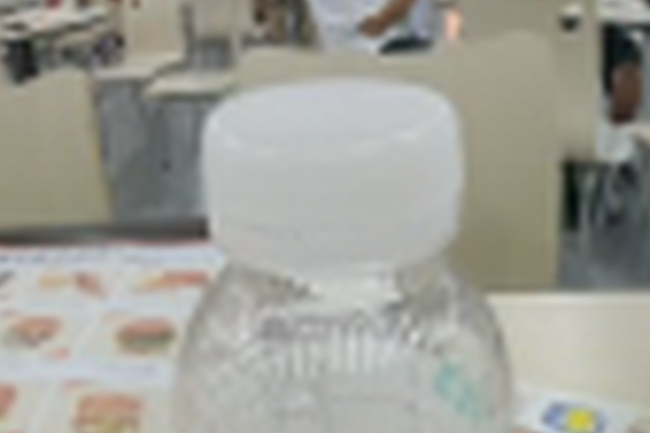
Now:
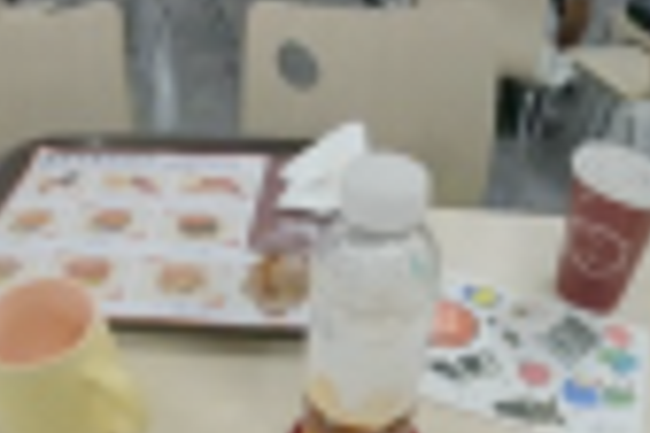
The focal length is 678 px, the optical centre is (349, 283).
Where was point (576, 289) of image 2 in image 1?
out of view
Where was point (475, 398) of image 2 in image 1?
out of view
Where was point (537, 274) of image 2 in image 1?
out of view
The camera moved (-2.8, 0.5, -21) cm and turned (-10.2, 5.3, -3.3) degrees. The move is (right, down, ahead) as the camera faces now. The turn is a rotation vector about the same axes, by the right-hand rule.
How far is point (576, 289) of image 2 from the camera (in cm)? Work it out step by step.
Same point in image 1: out of view, so can't triangulate
Estimated depth ≈ 55.5 cm
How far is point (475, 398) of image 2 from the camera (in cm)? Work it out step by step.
Same point in image 1: out of view, so can't triangulate
Estimated depth ≈ 47.8 cm
